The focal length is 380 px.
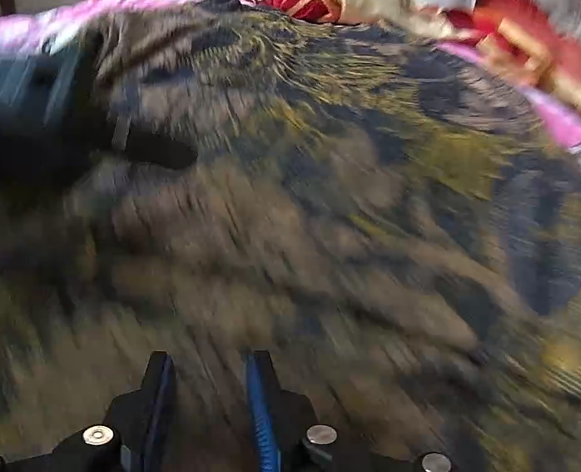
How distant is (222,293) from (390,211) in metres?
0.08

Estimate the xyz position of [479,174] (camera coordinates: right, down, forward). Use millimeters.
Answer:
(101, -33, 183)

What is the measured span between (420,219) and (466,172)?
46 millimetres

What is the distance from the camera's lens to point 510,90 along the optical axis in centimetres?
24.3

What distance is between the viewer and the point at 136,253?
0.14 m

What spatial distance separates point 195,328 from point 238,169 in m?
0.08

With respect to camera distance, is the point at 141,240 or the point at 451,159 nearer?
the point at 141,240

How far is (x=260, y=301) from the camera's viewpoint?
13.8 cm

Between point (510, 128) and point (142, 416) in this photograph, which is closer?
point (142, 416)

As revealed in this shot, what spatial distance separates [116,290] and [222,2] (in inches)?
10.84

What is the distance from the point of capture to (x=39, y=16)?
0.32 m

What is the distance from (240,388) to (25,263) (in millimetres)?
108

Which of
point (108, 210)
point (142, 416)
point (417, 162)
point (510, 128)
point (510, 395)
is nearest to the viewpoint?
point (142, 416)

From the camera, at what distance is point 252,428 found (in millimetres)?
109

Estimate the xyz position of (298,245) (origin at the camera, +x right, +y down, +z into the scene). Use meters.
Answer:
(0.003, 0.004, 0.155)

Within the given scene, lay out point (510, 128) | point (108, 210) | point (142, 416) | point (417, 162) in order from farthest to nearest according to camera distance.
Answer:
point (510, 128) → point (417, 162) → point (108, 210) → point (142, 416)

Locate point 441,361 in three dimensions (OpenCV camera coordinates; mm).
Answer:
(58, 45, 130)

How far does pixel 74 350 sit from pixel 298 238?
98 mm

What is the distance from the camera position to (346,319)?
0.449 ft

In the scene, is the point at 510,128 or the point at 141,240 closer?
the point at 141,240

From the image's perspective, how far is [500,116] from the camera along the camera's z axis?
0.697ft

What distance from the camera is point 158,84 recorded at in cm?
22.6

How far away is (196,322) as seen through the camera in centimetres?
13.1
